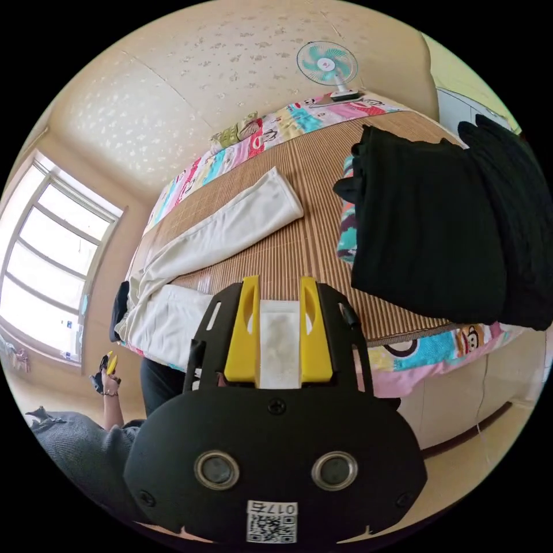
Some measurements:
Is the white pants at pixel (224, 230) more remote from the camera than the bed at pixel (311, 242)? yes
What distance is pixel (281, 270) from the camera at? Pixel (281, 270) sits about 358 mm away.
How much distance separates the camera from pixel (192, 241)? It's 537 mm away.
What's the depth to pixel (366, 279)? 199 mm, roughly.
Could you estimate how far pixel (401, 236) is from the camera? It's 160 mm away.
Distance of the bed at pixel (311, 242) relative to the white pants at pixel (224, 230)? About 277 mm.
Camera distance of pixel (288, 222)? Somewhere near 383 mm.
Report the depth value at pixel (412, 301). Roughly 164 mm from the viewpoint.
